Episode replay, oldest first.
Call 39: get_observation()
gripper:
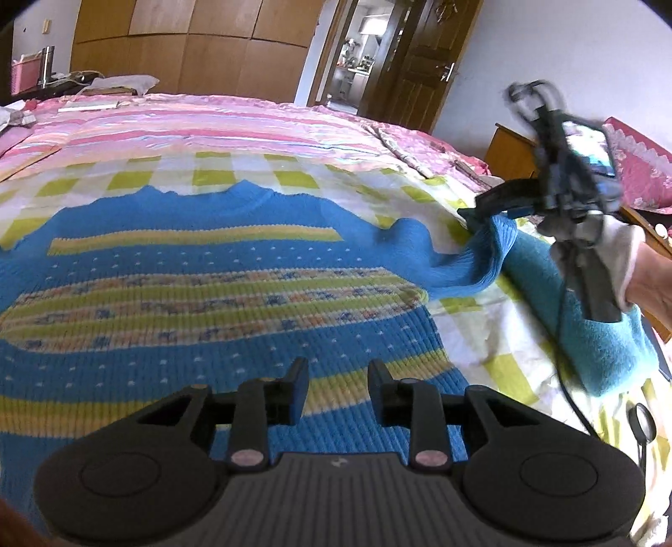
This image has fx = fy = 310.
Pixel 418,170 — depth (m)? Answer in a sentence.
Pixel 418,170 appears at a camera distance of 0.664 m.
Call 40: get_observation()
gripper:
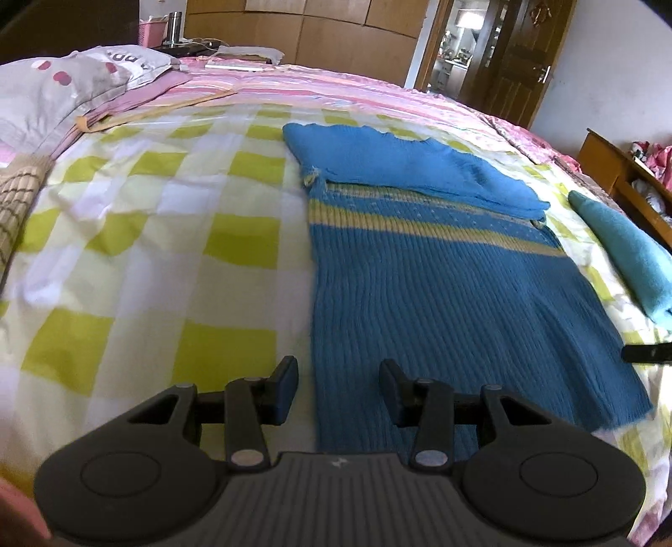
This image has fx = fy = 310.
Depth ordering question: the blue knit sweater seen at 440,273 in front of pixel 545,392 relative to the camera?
no
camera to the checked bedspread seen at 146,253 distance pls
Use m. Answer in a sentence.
The estimated depth of the checked bedspread seen at 146,253 from the camera is 0.192 m.
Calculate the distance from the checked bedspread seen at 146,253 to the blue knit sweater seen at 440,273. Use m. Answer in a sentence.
The distance separating the checked bedspread seen at 146,253 and the blue knit sweater seen at 440,273 is roughly 0.220 m.
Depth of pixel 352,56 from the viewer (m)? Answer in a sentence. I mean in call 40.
Pixel 352,56 has a depth from the camera of 1.765 m.
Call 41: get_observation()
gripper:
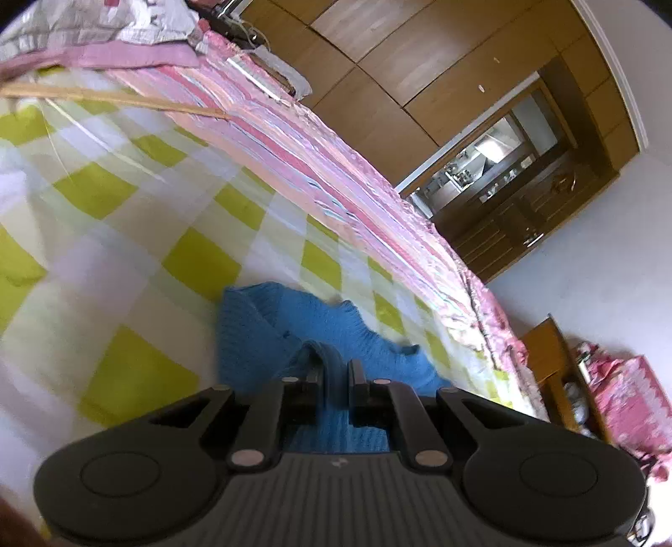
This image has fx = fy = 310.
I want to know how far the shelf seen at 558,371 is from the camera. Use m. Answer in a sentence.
The z-distance from the camera to the shelf seen at 558,371 is 1.337 m.
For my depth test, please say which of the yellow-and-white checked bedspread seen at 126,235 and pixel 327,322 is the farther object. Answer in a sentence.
In this photo, of the yellow-and-white checked bedspread seen at 126,235 and pixel 327,322, the more distant one is pixel 327,322.
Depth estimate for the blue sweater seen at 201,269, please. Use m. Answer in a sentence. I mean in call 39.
The camera sees the blue sweater seen at 201,269 at a depth of 0.221 m.
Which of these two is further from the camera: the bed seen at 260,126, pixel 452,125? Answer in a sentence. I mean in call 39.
As for the bed seen at 260,126 and pixel 452,125, the farther away is pixel 452,125.
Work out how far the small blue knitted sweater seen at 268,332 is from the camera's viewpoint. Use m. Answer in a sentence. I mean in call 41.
The small blue knitted sweater seen at 268,332 lies at roughly 0.199 m from the camera.
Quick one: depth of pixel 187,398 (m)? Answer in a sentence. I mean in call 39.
The distance from the camera to pixel 187,398 is 0.084 m.
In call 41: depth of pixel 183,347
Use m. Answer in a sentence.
The camera sees pixel 183,347 at a depth of 0.167 m.
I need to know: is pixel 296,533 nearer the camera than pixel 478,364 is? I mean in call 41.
yes
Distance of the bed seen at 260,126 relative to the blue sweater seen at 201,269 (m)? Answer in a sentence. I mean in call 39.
The distance separating the blue sweater seen at 201,269 and the bed seen at 260,126 is roughly 0.563 m.
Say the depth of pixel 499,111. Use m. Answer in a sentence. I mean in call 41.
Pixel 499,111 is at a depth of 2.175 m.
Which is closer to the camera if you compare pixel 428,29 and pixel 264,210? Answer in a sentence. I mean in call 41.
Of pixel 428,29 and pixel 264,210, the lower depth value goes to pixel 264,210.
